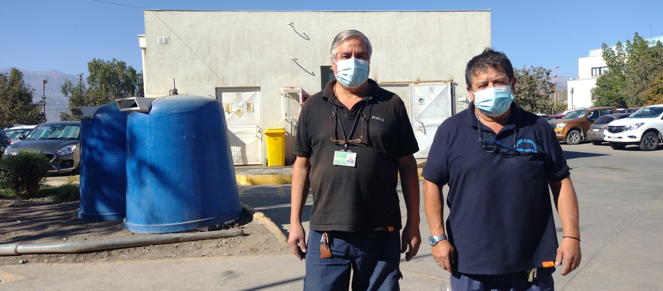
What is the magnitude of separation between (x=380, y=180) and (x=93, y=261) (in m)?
3.84

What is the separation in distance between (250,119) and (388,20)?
489 cm

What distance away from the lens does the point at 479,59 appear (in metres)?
2.61

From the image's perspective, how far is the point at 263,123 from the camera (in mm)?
13820

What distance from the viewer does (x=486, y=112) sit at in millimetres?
2551

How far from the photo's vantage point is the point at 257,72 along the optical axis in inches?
540

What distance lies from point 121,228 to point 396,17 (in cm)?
1030

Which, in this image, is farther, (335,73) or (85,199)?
(85,199)

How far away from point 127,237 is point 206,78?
8.51 meters

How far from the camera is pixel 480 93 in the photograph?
100 inches

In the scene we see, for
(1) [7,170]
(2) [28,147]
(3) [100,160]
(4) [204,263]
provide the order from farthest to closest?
(2) [28,147] > (1) [7,170] > (3) [100,160] > (4) [204,263]

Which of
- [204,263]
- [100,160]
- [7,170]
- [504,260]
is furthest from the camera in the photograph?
[7,170]

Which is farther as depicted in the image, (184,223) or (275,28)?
(275,28)

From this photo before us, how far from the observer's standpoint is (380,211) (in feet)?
8.25

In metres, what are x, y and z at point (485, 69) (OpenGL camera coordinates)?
(0.81, 0.40, -2.56)

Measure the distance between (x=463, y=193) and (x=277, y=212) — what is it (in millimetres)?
5191

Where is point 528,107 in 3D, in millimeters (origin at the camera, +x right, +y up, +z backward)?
(14178, 2708, -34875)

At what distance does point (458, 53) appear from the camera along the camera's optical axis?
1417 cm

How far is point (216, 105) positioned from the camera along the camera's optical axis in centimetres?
598

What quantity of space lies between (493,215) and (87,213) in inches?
231

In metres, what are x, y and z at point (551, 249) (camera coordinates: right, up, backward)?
(1.10, -0.52, -2.43)

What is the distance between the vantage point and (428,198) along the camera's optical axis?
256 cm

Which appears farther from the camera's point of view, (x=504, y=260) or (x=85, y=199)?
(x=85, y=199)
